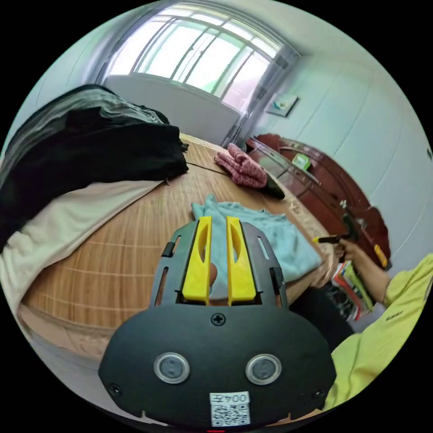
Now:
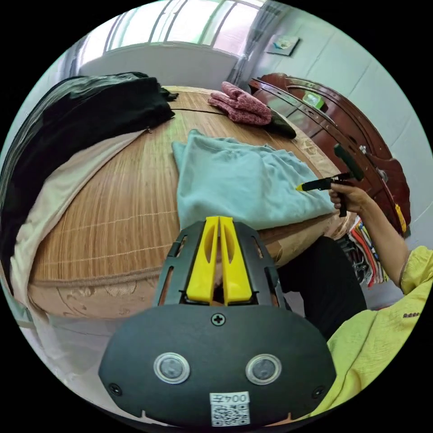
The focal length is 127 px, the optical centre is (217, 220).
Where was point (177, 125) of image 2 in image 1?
[190, 182]
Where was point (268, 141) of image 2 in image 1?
[263, 204]
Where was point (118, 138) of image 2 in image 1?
[139, 183]
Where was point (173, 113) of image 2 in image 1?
[187, 168]
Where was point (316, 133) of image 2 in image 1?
[302, 193]
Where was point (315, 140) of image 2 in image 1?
[301, 200]
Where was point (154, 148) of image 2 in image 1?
[174, 203]
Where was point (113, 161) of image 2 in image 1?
[135, 207]
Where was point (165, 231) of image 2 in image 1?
hidden
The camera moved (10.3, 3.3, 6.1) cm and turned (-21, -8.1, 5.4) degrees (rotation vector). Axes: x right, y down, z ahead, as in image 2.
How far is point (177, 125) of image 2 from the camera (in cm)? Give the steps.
Same point in image 1: (190, 182)
Lens distortion: too large to triangulate
Depth ≈ 46.1 cm
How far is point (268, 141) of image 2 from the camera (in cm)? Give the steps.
Same point in image 1: (263, 204)
Lens distortion: too large to triangulate
Depth ≈ 62.7 cm
